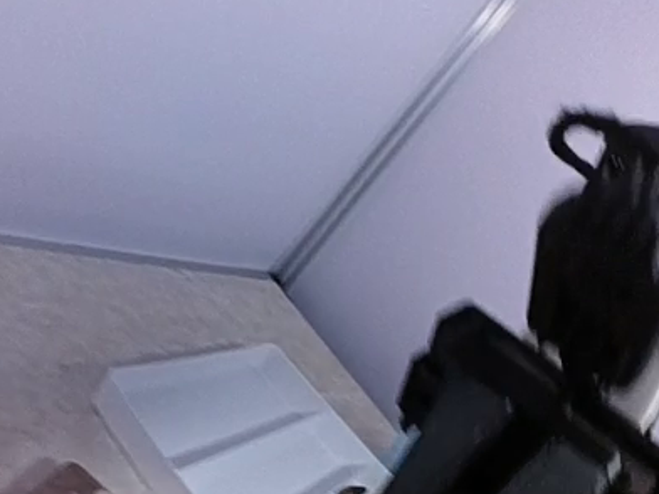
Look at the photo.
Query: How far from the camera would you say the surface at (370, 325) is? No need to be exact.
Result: About 36 inches
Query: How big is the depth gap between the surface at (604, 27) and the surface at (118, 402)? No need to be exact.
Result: About 13 inches
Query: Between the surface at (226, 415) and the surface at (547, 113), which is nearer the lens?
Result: The surface at (226, 415)
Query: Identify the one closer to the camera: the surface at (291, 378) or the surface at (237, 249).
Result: The surface at (291, 378)
